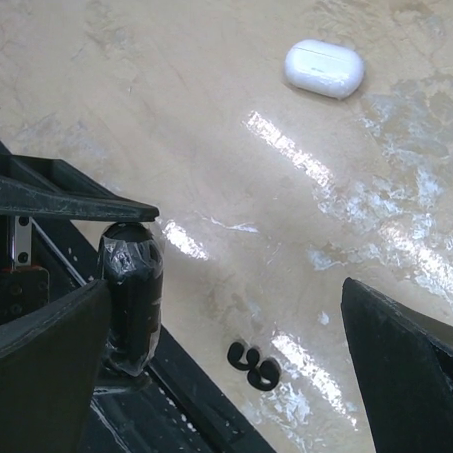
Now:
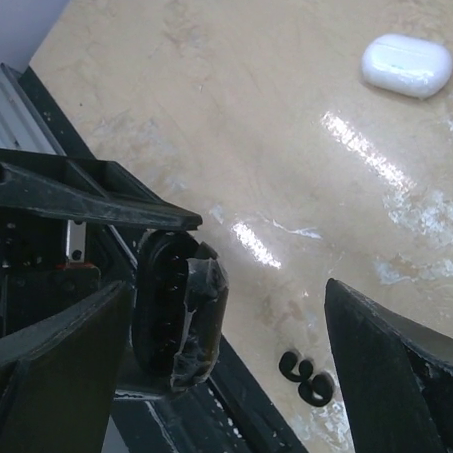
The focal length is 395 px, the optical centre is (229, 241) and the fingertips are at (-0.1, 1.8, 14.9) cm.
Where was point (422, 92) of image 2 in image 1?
[340, 93]
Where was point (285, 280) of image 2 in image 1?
[227, 274]
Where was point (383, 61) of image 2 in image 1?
[304, 64]
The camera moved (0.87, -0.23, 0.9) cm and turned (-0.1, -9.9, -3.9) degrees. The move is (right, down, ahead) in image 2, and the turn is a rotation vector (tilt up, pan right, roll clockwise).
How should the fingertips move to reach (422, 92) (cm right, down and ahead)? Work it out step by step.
In image 1: (340, 93)
Lens distortion: small
Corrected for the turn = (340, 93) rotated by (0.1, 9.9, 3.9) degrees = (429, 93)
Parallax in x = 429 − 422 = 7 px, too small to triangulate
Depth ≈ 29.2 cm
Right of the camera ≈ 14.4 cm
Down from the camera ≈ -11.1 cm
Offset = (right, down, depth) − fingertips = (14.4, -11.1, 29.2) − (-0.1, 1.8, 14.9) = (14.5, -12.9, 14.3) cm
Between the fingers? no
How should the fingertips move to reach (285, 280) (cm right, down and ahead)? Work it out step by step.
In image 1: (227, 274)
Lens distortion: small
Corrected for the turn = (227, 274) rotated by (0.1, 9.9, 3.9) degrees = (294, 276)
Parallax in x = 294 − 285 = 9 px, too small to triangulate
Depth ≈ 33.5 cm
Right of the camera = (x − centre x) × depth ÷ focal length = (285 − 229) × 33.5 ÷ 395 = 4.7 cm
Down from the camera = (y − centre y) × depth ÷ focal length = (280 − 241) × 33.5 ÷ 395 = 3.3 cm
Offset = (right, down, depth) − fingertips = (4.7, 3.3, 33.5) − (-0.1, 1.8, 14.9) = (4.8, 1.5, 18.6) cm
Between the fingers? no
